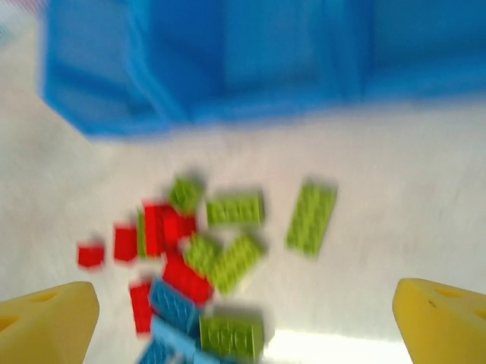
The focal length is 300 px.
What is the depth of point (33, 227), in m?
0.532
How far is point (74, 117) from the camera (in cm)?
34.3
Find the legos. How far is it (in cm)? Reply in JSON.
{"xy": [197, 266], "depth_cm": 31.7}
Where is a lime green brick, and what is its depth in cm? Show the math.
Location: (311, 216)
Edge pixels: (300, 251), (321, 183)
Span in pixels = √((321 - 300)² + (251 - 183)²) = 71 px
Actual span ≈ 6.6 cm
Distance = focal length · actual span / span in pixels = 300 · 6.6 / 71 = 27.9 cm
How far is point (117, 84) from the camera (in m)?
0.391
